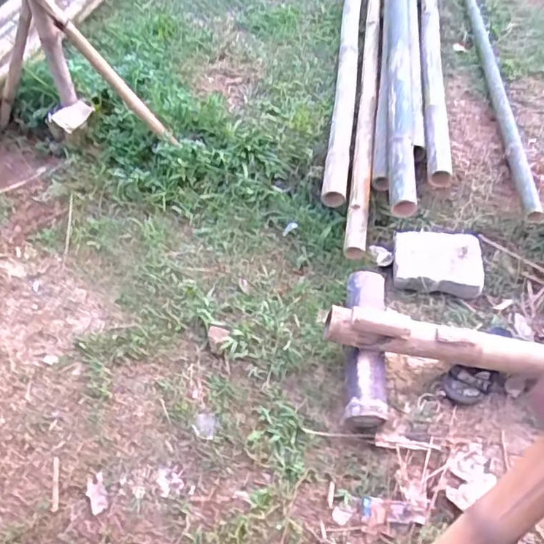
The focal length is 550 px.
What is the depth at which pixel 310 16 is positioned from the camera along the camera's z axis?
92.35 inches

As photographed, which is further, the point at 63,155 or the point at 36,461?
the point at 63,155

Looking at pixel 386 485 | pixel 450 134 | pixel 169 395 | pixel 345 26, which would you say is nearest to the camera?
pixel 386 485

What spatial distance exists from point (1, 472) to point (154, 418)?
0.36 meters

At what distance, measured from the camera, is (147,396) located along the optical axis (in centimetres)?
141.4

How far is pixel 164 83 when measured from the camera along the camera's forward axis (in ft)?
6.68

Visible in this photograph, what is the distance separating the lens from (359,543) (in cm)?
121.3

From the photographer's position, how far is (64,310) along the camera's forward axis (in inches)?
62.42

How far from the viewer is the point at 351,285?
1.50 metres

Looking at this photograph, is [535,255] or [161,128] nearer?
[535,255]

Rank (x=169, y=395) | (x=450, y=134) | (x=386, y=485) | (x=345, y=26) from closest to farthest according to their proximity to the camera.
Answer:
(x=386, y=485), (x=169, y=395), (x=450, y=134), (x=345, y=26)

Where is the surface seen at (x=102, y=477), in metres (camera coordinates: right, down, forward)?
(-0.390, 0.473, 1.292)

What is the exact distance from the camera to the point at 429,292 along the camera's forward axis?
5.218ft

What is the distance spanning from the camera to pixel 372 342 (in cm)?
135.1

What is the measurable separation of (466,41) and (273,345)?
4.464ft

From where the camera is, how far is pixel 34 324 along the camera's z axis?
1.56 meters

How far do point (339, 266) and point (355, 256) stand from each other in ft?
0.17

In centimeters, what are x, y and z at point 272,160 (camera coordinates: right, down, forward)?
(0.1, -37.3, 185.2)

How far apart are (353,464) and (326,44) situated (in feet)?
5.25

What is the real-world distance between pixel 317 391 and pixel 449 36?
1.43 m

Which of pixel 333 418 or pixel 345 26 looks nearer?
pixel 333 418

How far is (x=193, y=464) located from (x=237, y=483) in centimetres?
11.5

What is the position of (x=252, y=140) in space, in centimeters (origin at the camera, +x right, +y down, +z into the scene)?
(-6.6, -44.4, 187.6)
